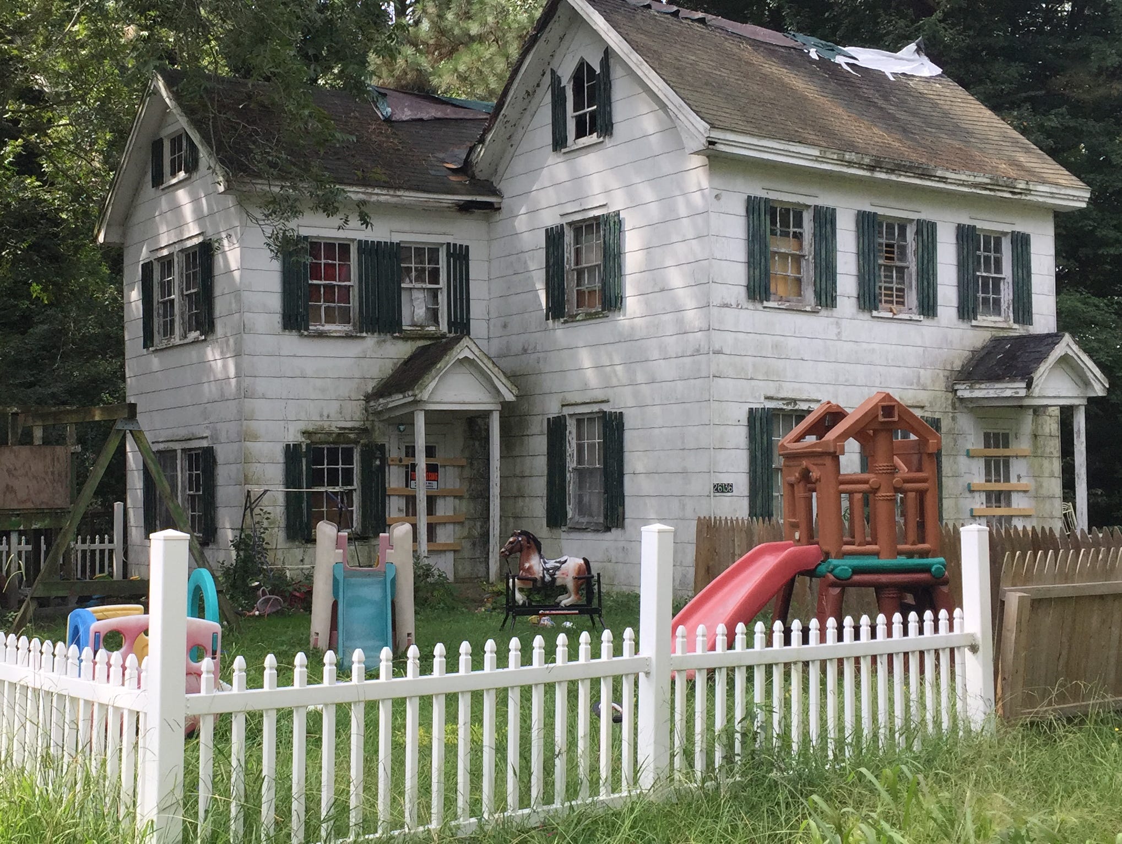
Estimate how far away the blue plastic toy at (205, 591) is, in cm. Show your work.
Endpoints: (206, 568), (206, 619)
Actual span ≈ 29.9 cm
Apparent span = 619 - 568 = 51 px
Focal length ≈ 1400 px
Distance = focal length · actual span / apparent span = 1400 · 29.9 / 51 = 820.8 cm
